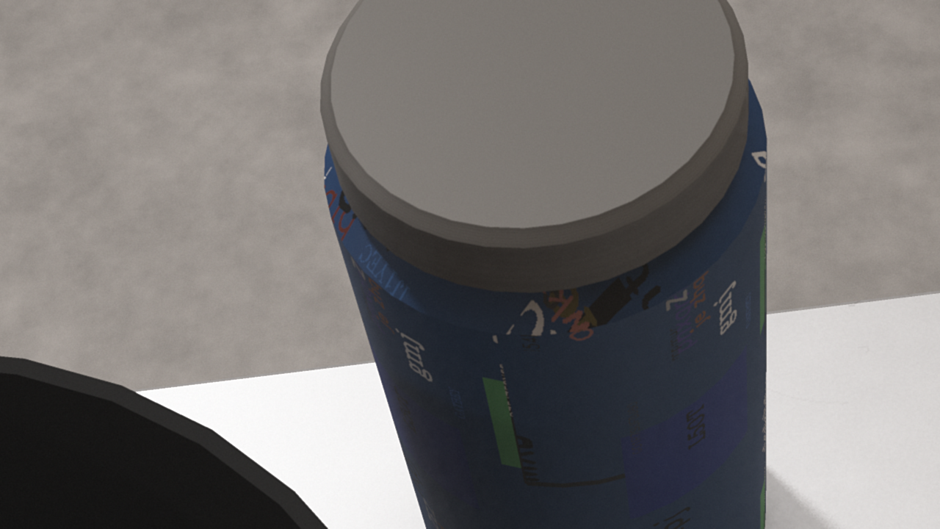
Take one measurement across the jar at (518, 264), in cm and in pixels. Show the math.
True span ≈ 6.7 cm
Edge pixels: (345, 264), (766, 264)
Span in the image = 766 - 345 = 421 px
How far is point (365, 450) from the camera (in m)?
0.419
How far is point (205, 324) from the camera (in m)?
1.394
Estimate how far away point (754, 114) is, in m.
0.297
